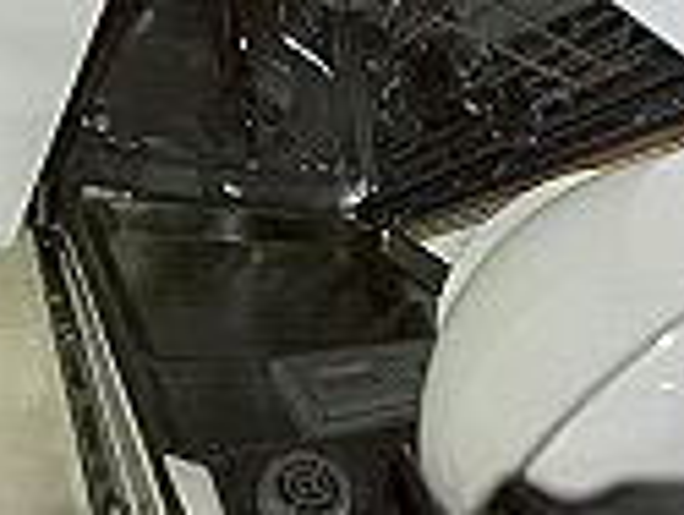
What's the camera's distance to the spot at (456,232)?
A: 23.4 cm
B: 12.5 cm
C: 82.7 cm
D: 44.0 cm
C
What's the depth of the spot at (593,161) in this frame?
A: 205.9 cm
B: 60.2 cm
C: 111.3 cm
B
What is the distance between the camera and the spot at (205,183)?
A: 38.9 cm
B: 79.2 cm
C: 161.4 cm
B
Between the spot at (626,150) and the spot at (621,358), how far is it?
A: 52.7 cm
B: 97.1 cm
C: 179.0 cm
A
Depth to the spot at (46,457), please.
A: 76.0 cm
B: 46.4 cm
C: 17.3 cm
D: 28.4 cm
A
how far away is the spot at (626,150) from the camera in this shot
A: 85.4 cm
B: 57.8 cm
B
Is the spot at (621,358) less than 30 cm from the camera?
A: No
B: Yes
B
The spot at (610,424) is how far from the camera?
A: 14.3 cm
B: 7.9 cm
A
